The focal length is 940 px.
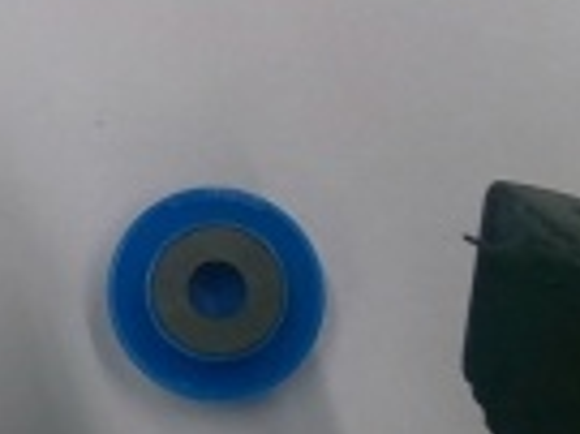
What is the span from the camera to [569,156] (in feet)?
0.485

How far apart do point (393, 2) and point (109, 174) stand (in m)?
0.051

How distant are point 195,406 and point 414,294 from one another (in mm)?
35

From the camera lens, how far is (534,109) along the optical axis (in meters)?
0.148

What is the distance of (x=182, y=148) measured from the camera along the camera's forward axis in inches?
5.43

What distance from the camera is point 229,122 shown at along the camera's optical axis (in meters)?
0.140

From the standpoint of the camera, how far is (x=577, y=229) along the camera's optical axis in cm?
9.1

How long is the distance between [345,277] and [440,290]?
13 mm

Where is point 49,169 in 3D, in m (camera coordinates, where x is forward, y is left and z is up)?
(0.134, 0.035, 0.007)

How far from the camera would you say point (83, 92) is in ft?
0.449

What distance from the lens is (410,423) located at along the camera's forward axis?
137 mm

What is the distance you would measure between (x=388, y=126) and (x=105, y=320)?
0.166ft

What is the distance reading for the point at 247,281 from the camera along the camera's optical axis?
128 mm

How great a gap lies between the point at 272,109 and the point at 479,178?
0.031 metres

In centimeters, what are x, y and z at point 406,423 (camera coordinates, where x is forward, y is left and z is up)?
(13.7, -1.5, -2.8)

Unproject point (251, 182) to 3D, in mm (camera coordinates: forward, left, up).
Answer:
(139, 6, 5)

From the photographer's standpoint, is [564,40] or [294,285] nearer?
[294,285]

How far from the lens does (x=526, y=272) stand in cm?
9.3

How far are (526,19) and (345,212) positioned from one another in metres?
0.041
